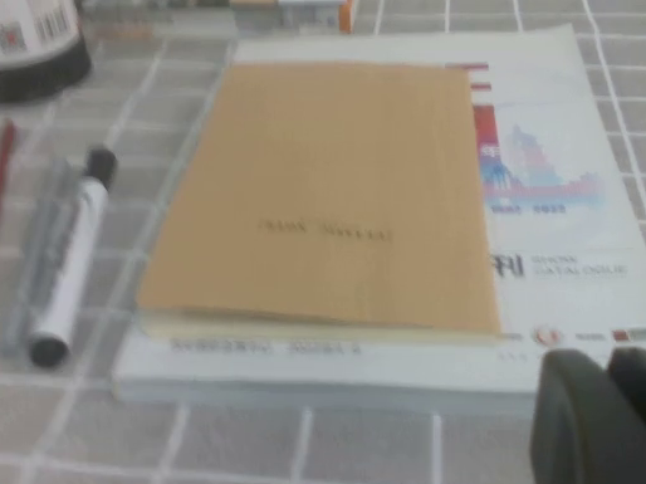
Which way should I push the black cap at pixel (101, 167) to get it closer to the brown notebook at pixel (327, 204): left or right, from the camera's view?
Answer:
Right.
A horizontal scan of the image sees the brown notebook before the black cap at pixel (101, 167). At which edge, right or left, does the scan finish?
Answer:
Left.
